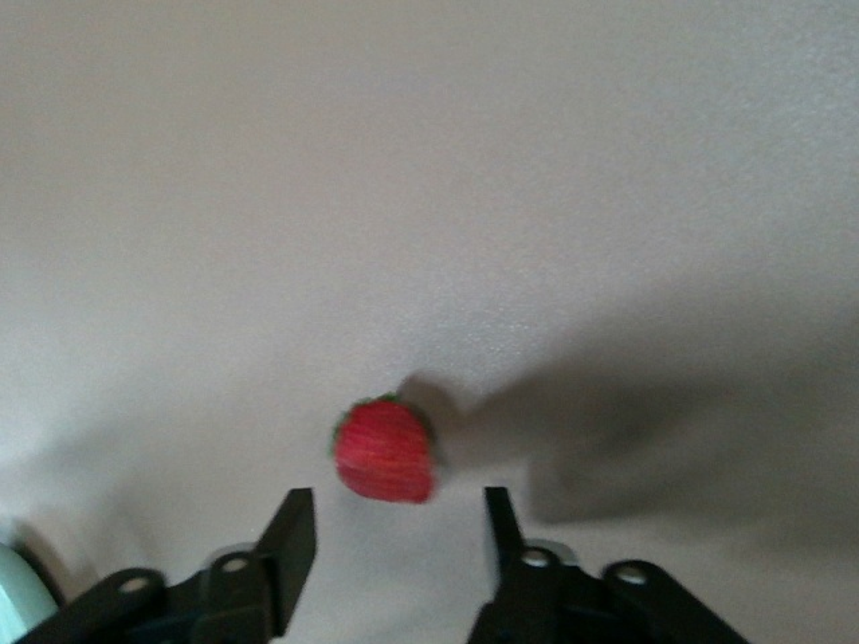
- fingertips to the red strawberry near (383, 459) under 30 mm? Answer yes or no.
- Yes.
